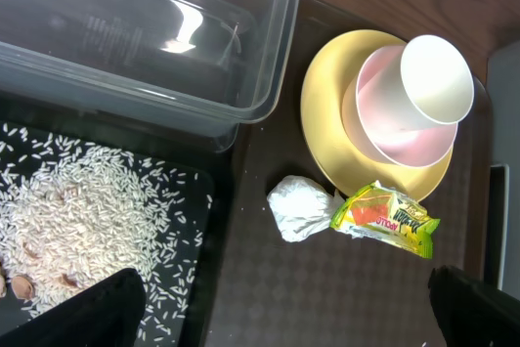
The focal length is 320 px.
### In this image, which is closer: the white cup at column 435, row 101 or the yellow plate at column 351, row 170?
the white cup

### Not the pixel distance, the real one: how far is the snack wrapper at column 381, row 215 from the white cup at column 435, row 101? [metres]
0.11 m

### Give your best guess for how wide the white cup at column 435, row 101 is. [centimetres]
9 cm

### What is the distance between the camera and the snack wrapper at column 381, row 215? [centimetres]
29 cm

